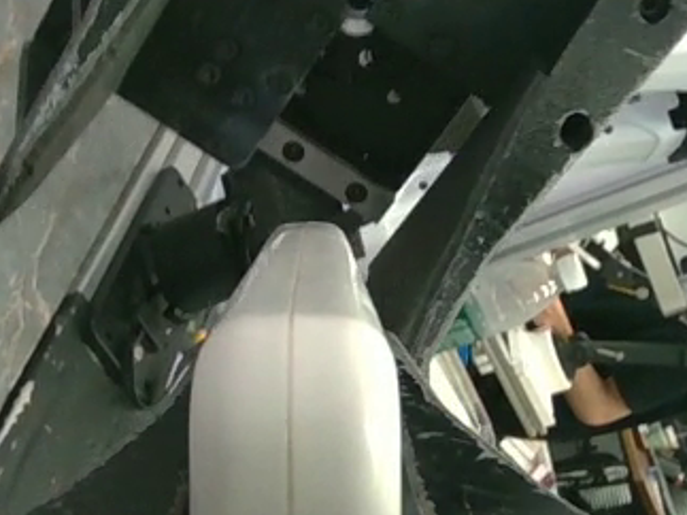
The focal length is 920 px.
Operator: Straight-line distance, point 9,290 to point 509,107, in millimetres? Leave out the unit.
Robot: 336
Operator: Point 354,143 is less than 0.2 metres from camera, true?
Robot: Nope.
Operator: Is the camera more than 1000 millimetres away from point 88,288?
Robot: Nope.
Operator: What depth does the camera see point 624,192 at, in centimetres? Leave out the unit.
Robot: 85.1
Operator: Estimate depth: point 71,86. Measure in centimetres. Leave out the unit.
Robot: 16.0
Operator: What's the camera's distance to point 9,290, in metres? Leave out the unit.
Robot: 0.463
